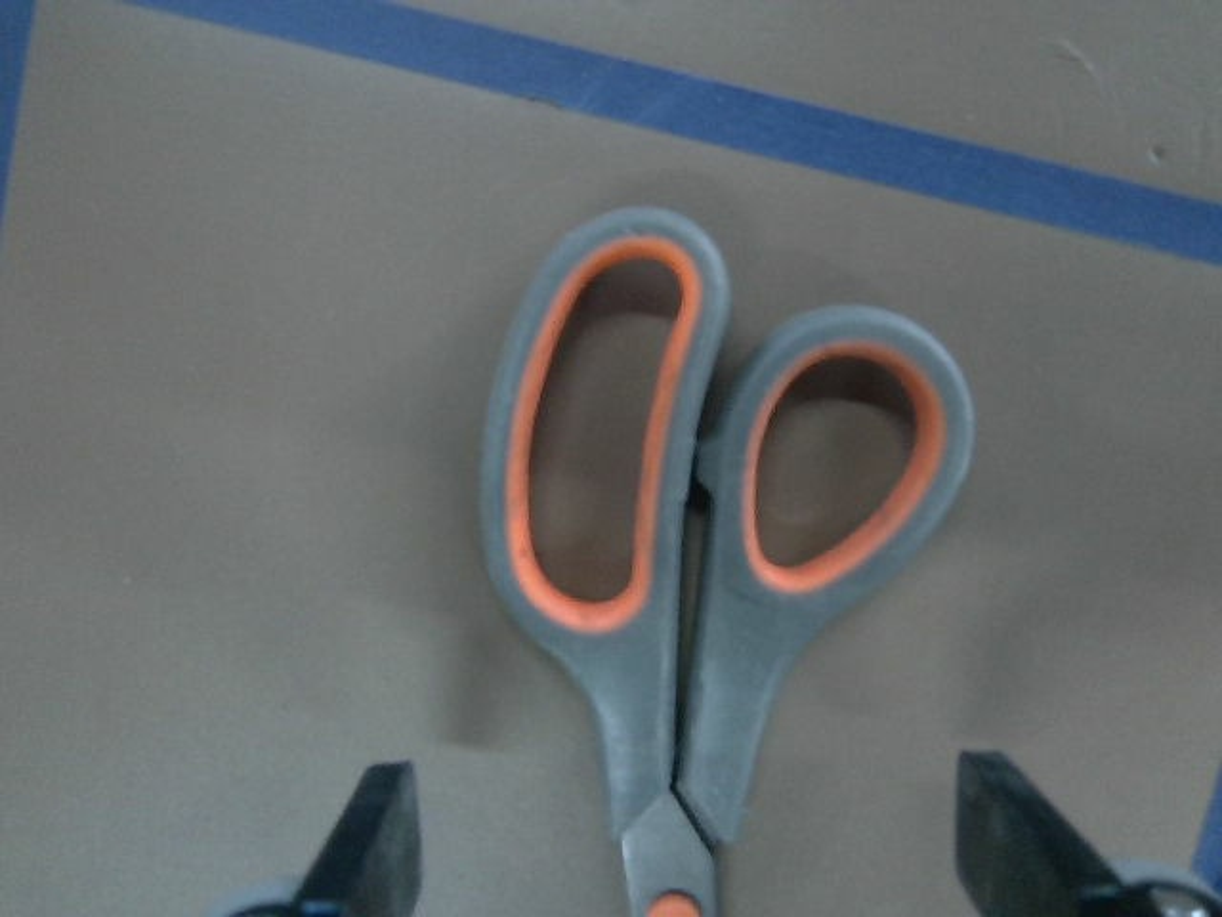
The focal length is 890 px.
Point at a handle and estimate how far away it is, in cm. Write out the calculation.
Pixel: (617, 644)
Edge pixels: (482, 503), (679, 527)
Size in pixels = √((679 − 482)² + (527 − 503)²) = 198 px
Physical size ≈ 3.5 cm
Distance from the camera = focal length × physical size / size in pixels = 890 × 3.5 / 198 = 15.7 cm
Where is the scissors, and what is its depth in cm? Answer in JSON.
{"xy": [676, 782], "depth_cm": 15.9}
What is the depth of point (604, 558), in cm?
15.9
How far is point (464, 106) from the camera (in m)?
0.151
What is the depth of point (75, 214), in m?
0.152
